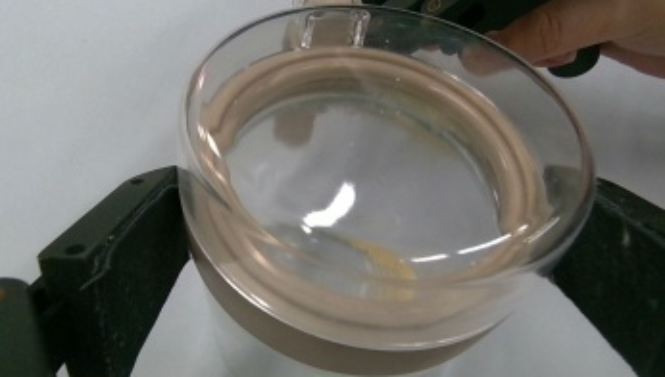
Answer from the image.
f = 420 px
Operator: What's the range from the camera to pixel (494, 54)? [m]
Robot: 0.103
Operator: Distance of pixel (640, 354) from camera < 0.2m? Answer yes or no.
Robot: Yes
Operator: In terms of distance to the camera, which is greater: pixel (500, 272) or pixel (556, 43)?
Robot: pixel (556, 43)
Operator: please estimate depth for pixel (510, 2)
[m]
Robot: 0.127
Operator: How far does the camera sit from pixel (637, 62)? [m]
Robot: 0.169
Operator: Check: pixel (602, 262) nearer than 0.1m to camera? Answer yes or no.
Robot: Yes
